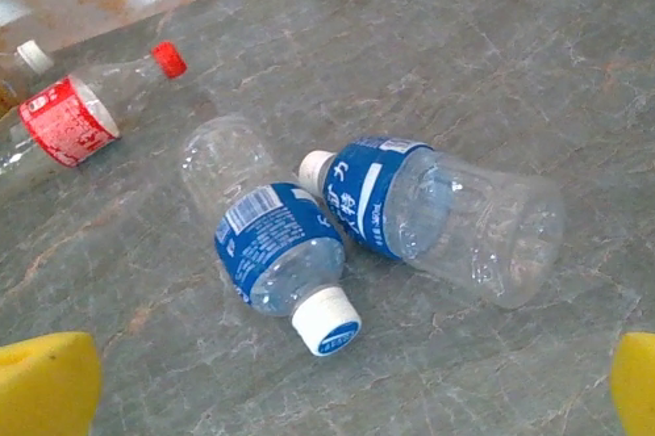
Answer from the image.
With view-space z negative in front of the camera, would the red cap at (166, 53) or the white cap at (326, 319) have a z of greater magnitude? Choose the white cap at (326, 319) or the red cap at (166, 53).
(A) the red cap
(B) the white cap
(A)
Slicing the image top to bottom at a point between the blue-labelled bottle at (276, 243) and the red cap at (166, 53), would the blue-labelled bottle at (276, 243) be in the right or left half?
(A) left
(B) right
(B)
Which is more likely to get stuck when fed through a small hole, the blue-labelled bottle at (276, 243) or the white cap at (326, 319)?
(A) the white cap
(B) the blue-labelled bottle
(B)
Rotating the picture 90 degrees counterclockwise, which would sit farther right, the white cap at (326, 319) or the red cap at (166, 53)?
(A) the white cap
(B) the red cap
(A)
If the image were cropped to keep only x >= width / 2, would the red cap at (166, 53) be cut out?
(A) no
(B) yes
(B)
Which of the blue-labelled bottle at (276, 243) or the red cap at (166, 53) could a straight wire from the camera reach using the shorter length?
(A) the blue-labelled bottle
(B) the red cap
(A)
